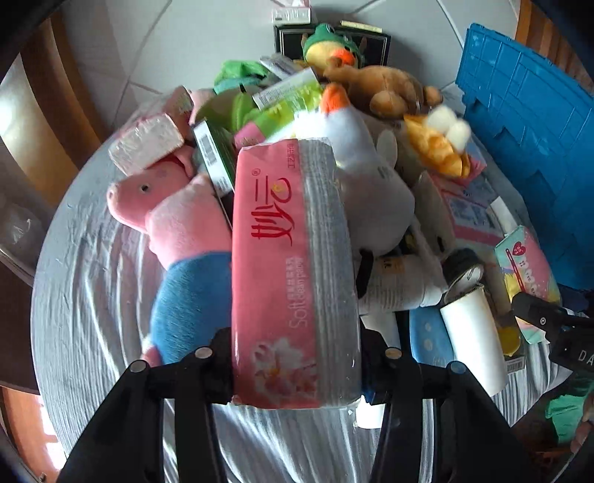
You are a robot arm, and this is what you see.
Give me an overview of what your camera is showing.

A mixed heap of plush toys, boxes, packets and other household items sits on a surface with a shiny silver-grey covering. Black gripper jaws are holding a pink and clear package above the pile. A blue plastic crate stands on the right, and pale floor tiles are visible at the back.

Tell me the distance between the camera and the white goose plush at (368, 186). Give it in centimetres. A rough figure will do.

13 cm

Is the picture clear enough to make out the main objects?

Yes, fairly sharp and adequately lit

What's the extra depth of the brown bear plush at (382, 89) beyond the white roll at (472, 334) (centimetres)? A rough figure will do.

8 cm

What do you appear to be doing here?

Picking up items from a cluttered pile

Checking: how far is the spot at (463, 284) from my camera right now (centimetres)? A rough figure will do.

15 cm

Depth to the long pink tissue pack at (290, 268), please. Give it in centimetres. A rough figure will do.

8 cm

